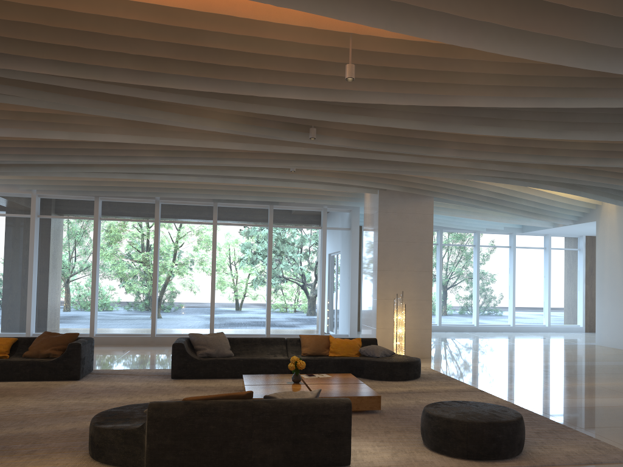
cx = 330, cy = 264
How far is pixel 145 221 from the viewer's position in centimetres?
1312

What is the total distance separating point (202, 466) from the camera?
169 inches

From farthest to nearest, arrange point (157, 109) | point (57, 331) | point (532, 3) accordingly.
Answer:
1. point (57, 331)
2. point (157, 109)
3. point (532, 3)

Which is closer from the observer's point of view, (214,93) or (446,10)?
(446,10)

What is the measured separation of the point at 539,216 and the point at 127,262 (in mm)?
11040

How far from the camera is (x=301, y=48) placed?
17.2 ft

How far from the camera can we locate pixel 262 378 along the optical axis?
7.50 meters

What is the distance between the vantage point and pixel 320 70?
5.41 meters

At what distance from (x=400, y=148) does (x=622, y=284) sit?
9564 mm

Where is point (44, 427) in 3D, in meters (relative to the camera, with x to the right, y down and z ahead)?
(-2.97, 1.69, 5.61)

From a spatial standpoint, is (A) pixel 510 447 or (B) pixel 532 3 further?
(A) pixel 510 447

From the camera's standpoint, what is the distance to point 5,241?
1258 cm

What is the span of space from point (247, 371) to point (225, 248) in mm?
5513

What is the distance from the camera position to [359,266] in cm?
1794

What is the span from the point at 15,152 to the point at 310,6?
279 inches

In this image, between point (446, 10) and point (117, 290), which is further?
point (117, 290)

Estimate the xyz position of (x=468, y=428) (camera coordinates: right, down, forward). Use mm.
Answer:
(1236, 1467, 4812)

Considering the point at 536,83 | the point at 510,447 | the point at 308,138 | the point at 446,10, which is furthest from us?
the point at 308,138

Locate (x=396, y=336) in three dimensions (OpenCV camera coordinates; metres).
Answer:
(1.31, 1.41, 10.59)

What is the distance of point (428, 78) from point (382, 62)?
0.53m

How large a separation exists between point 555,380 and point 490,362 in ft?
7.13

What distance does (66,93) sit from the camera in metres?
5.95

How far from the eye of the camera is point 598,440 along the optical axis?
5.56m
